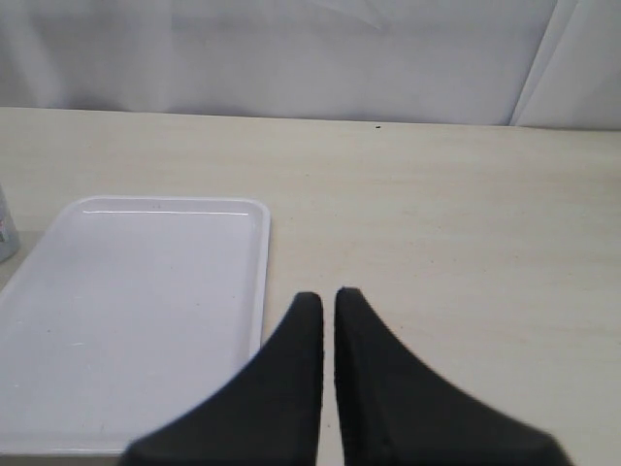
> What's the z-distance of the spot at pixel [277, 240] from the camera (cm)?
41.1 cm.
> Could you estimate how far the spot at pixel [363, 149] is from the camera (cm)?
56.0 cm.
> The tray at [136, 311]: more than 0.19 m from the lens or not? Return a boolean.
True
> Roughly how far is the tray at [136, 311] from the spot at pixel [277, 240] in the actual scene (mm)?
127 mm.
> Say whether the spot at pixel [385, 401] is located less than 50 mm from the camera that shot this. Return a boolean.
False
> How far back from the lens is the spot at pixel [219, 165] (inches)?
20.4 in.
